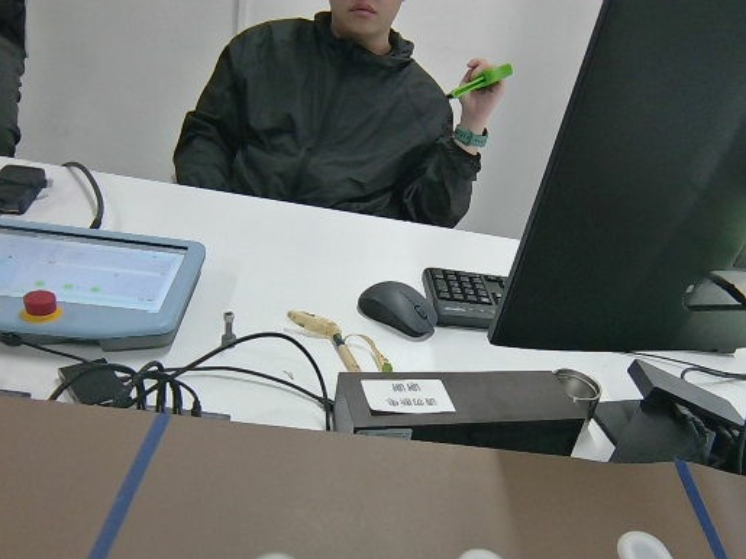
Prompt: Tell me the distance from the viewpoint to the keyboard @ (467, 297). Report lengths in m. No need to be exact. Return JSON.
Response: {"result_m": 0.91}

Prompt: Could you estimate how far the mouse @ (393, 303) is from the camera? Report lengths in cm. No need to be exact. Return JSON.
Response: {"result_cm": 84}

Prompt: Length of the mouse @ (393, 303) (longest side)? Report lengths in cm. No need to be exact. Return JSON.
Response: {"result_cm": 10}

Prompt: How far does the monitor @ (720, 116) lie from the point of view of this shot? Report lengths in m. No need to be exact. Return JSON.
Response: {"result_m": 0.50}

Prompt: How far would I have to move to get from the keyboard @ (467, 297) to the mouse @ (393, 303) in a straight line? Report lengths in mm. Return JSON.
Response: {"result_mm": 120}

